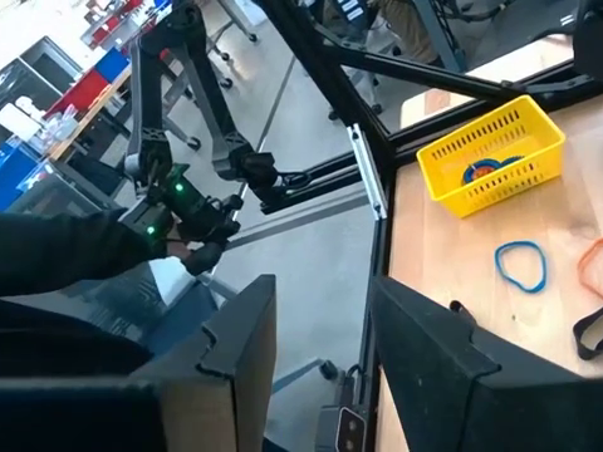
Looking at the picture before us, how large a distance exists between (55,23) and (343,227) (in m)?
4.086

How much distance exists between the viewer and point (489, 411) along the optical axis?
0.189 feet

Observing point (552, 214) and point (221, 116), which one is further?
point (221, 116)

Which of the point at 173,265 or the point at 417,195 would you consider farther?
the point at 173,265

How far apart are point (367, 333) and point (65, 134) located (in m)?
3.230

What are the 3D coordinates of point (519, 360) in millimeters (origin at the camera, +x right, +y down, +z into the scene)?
(34, 21, 64)

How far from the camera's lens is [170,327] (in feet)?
4.187

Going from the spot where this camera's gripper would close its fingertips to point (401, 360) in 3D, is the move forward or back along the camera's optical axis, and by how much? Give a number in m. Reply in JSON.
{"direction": "back", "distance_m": 0.023}

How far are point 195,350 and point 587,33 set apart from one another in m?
0.378

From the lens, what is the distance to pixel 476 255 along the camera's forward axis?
1.583 ft

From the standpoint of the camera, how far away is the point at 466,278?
47.3cm

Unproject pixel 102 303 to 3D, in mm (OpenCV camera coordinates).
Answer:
(-581, 225, 1172)

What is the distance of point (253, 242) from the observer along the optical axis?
2.426 m

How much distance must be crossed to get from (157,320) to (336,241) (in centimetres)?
96.6

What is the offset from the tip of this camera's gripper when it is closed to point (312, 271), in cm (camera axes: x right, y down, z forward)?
(4.1, 19.8, 183.0)

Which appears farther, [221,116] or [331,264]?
[331,264]

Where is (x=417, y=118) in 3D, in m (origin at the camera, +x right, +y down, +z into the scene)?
(0.207, -0.192, 0.732)

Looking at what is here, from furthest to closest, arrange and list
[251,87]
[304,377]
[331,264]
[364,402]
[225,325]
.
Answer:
[251,87] > [331,264] > [304,377] > [364,402] > [225,325]

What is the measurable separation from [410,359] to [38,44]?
16.705ft

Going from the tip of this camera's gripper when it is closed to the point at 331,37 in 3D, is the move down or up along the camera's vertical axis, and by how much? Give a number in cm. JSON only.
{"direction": "up", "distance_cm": 27.4}

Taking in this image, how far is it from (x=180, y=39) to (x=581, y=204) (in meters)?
0.604

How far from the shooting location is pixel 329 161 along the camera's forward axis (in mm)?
778

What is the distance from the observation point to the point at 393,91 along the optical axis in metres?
2.426

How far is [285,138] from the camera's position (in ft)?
9.988

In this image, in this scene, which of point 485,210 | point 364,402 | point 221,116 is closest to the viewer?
point 364,402

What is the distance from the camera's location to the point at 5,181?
8.859 ft

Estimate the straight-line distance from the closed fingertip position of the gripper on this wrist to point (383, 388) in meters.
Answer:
0.384
